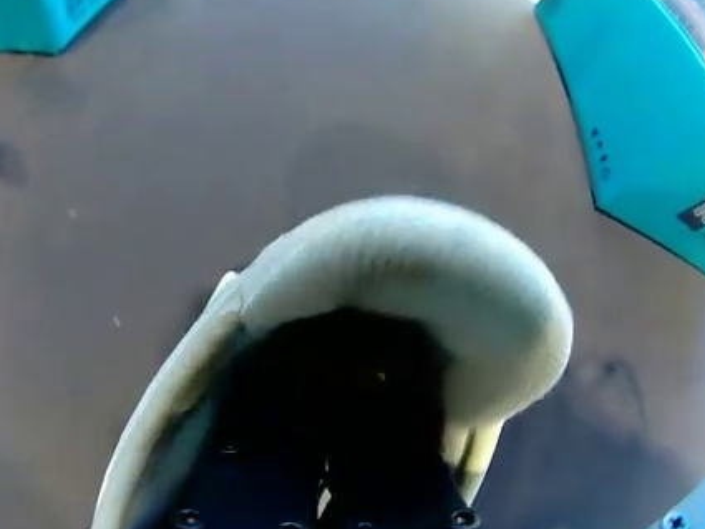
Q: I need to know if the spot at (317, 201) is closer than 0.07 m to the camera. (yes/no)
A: No.
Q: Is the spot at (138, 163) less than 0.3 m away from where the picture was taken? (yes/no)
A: Yes.
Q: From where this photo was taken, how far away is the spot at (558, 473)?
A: 0.160 m.
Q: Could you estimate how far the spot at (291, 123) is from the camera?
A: 0.171 m.
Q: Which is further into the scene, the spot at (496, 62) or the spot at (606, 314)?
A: The spot at (496, 62).
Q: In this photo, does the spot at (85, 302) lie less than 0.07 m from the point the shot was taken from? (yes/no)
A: No.
